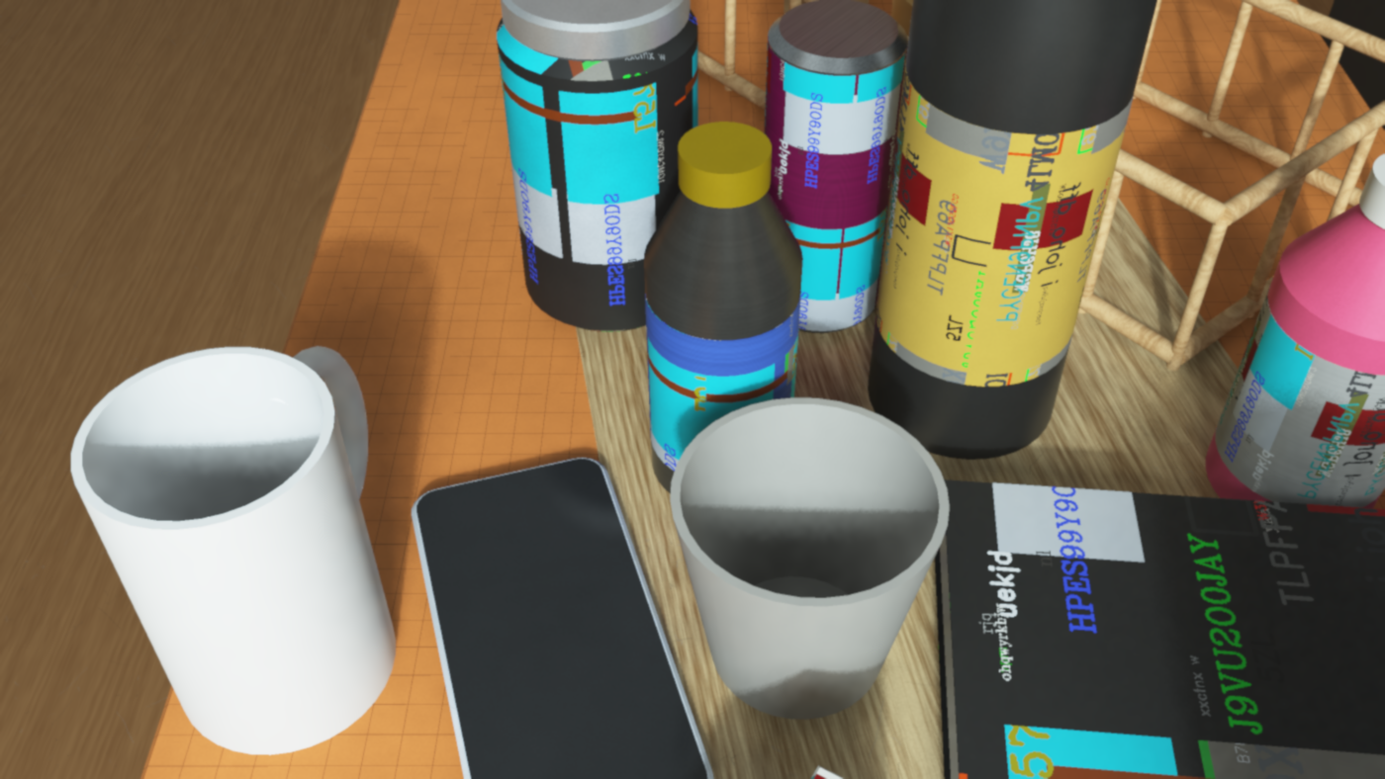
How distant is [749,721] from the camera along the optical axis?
44.2 cm

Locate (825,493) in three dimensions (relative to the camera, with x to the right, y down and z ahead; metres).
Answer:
(0.045, 0.036, 0.457)

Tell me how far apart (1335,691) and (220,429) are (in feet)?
1.178

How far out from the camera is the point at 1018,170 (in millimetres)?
433

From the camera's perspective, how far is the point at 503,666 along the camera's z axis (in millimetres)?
448

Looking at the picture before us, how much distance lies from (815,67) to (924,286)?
90 millimetres

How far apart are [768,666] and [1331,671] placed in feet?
0.579

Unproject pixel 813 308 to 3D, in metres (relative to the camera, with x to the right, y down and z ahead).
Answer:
(0.051, -0.034, 0.567)

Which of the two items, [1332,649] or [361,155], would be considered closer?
[1332,649]

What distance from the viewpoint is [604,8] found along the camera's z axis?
1.602ft

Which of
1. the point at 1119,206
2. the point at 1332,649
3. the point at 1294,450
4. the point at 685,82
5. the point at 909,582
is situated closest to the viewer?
the point at 909,582

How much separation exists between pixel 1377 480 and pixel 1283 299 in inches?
3.24

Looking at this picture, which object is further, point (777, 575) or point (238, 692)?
point (777, 575)

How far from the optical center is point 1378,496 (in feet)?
1.620

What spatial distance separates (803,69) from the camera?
1.615 feet

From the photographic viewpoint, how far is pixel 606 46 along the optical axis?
48.4 cm

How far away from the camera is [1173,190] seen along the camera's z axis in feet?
1.705
